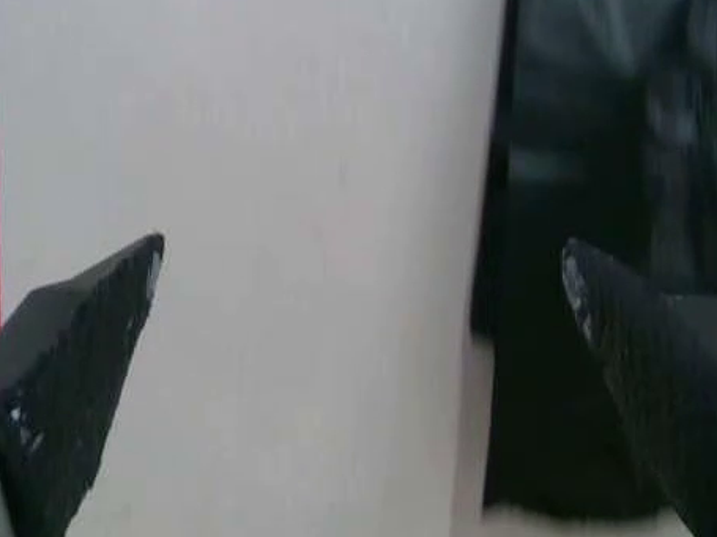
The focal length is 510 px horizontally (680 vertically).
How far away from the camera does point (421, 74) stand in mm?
400

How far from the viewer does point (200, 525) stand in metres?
0.455

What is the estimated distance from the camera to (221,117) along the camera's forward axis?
391 mm

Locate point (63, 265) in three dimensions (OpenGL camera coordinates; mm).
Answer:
(-242, 2, -400)

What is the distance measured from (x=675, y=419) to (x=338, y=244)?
1.110ft

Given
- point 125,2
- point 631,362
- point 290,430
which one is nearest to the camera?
point 631,362

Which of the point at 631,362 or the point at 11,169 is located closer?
the point at 631,362

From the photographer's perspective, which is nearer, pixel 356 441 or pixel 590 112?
pixel 590 112

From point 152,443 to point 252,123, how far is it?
0.746 feet

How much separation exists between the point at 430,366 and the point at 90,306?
0.378 meters

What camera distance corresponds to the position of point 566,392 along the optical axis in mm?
406

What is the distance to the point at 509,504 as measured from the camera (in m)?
0.422

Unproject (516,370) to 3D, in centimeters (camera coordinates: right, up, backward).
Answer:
(12.1, -5.9, -40.5)

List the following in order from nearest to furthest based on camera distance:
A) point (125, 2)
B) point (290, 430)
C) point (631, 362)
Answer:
point (631, 362), point (125, 2), point (290, 430)

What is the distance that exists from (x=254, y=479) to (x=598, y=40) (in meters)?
0.382

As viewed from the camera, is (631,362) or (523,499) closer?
(631,362)

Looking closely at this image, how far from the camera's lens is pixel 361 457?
45.9 centimetres

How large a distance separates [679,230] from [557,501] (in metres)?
0.181

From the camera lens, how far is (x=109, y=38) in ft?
1.212

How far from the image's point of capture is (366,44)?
0.391 meters

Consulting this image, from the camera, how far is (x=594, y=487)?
416 mm

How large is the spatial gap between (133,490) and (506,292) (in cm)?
34.6

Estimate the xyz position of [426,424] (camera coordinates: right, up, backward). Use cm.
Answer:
(5.9, -10.3, -45.9)
